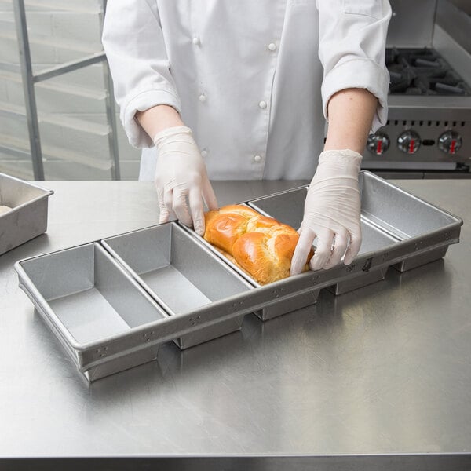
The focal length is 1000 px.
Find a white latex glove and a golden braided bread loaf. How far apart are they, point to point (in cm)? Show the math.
White latex glove: pixel (330, 213), depth ≈ 148.3 cm
Golden braided bread loaf: pixel (253, 241), depth ≈ 143.6 cm
Difference across the image ≈ 12.4 cm
Depth difference = 148.3 − 143.6 = 4.7 cm
Straight-line distance = √(difference across the image² + depth difference²) = √(12.4² + 4.7²) = 13.3 cm
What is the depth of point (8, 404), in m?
1.277
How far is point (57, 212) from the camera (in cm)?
172.1
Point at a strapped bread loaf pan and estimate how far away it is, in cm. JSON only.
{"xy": [203, 282], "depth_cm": 148.2}
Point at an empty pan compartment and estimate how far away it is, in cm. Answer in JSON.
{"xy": [91, 306], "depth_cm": 145.7}
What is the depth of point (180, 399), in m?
1.293
